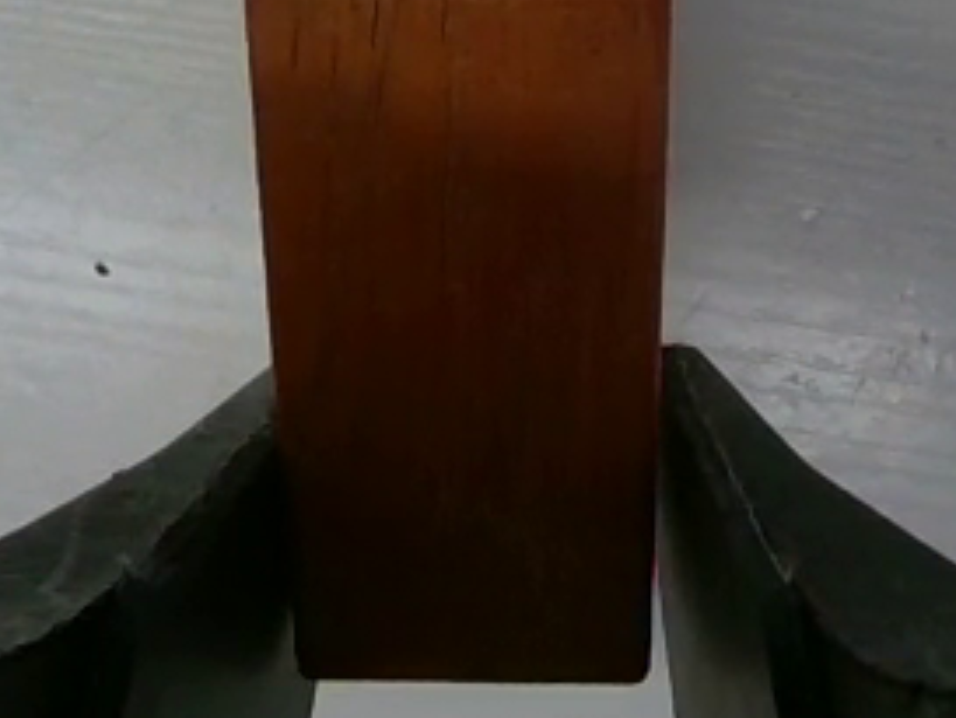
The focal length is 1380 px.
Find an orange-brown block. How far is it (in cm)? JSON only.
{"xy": [460, 33], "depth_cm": 9.5}
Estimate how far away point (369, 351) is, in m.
0.104
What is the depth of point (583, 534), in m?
0.109
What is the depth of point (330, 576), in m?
0.110
